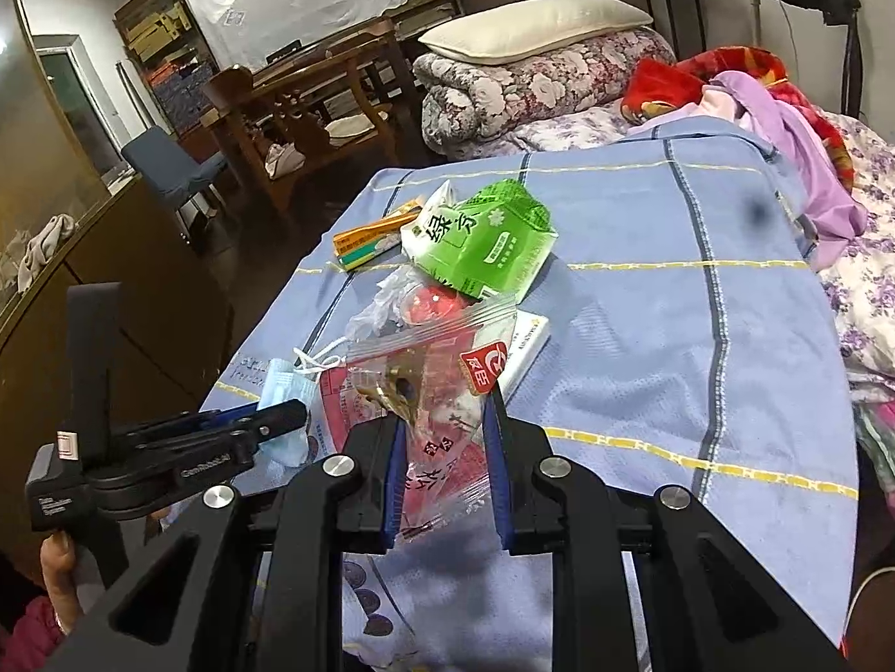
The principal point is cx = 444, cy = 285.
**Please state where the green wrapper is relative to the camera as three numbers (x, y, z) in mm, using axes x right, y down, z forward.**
(26, -32, 260)

